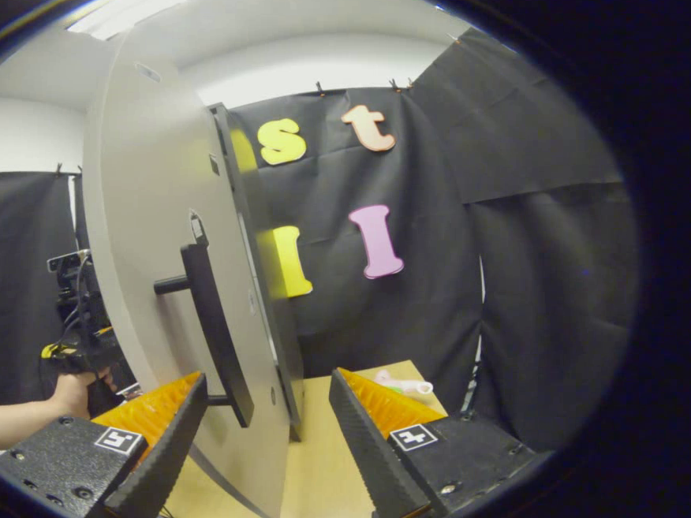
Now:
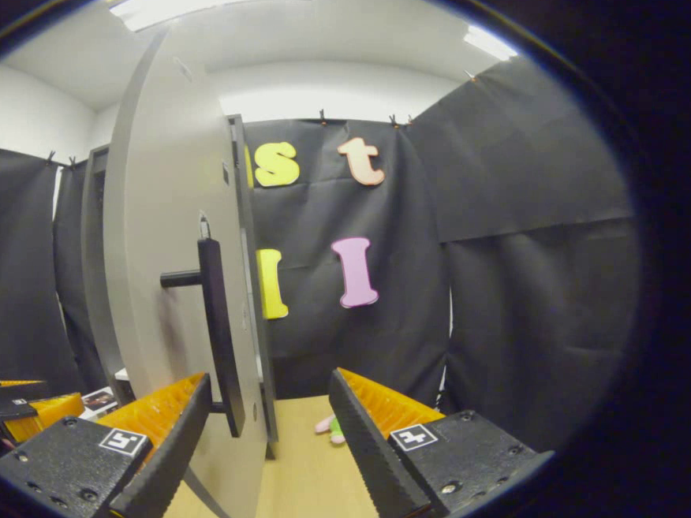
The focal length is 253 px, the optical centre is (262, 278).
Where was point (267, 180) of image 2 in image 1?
[274, 158]
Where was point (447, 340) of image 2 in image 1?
[480, 307]
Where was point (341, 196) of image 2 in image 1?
[353, 165]
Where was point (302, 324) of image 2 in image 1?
[327, 299]
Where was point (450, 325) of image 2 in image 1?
[482, 290]
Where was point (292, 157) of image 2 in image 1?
[295, 132]
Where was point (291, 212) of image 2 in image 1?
[304, 187]
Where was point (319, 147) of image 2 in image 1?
[323, 119]
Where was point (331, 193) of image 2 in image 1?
[342, 163]
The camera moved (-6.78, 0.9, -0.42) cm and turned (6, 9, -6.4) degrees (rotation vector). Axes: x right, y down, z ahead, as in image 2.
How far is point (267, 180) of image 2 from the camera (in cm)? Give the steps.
In image 1: (274, 158)
Lens distortion: too large to triangulate
Depth by eye ≈ 102.9 cm
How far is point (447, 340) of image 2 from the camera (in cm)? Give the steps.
In image 1: (480, 307)
Lens distortion: too large to triangulate
Depth by eye ≈ 91.2 cm
